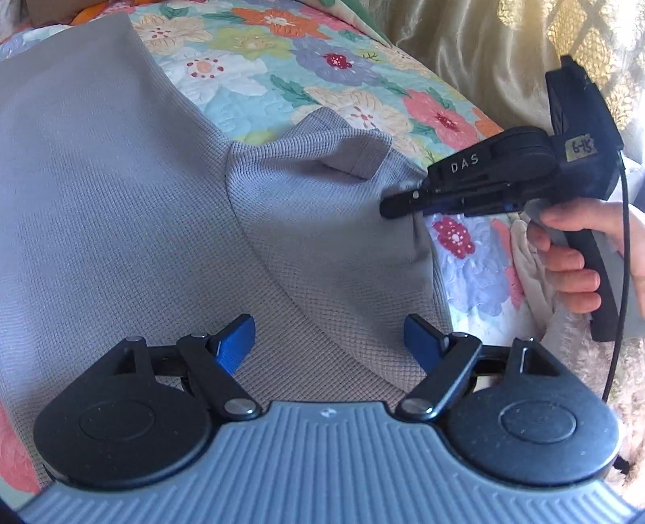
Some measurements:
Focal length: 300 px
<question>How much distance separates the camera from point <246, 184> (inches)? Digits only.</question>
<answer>8.0</answer>
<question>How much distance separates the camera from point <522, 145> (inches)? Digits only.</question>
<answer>5.2</answer>
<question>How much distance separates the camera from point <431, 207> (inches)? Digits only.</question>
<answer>8.1</answer>
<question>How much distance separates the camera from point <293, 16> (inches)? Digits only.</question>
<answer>18.9</answer>
